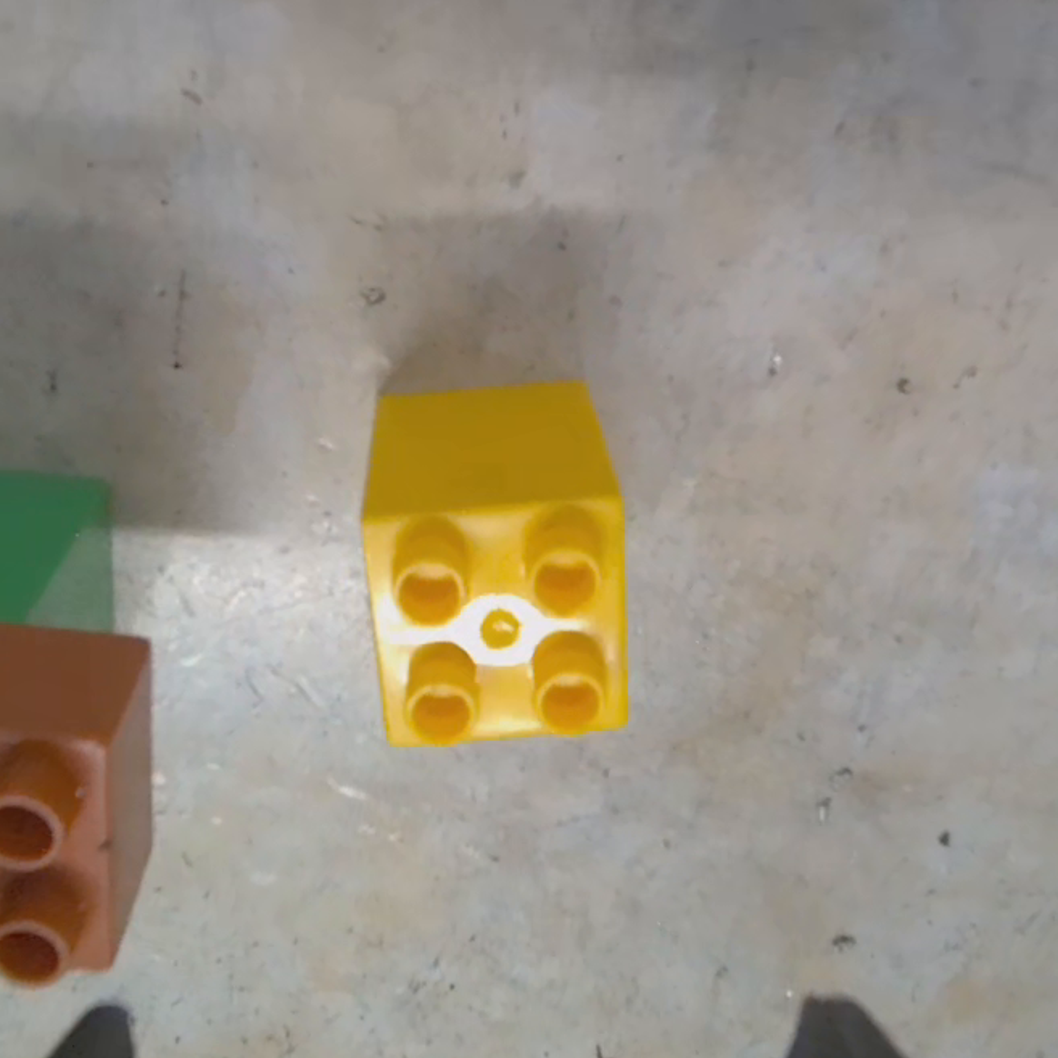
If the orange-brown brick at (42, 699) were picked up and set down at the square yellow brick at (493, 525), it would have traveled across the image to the right.
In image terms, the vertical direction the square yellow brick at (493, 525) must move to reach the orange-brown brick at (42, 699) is down.
